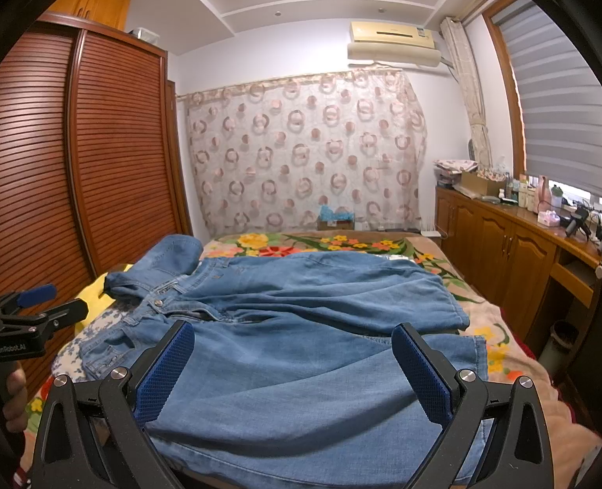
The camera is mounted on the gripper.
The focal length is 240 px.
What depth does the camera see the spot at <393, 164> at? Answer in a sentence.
The camera is 1.98 meters from the spot at <393, 164>.

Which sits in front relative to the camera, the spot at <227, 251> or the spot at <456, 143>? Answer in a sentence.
The spot at <227, 251> is closer.

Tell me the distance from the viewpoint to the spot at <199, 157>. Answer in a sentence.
The depth is 2.12 meters.

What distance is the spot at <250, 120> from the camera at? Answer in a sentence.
That's 1.99 meters.

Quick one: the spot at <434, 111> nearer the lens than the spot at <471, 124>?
no

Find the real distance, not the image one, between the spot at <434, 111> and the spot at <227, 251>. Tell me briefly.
Approximately 2.18 meters.

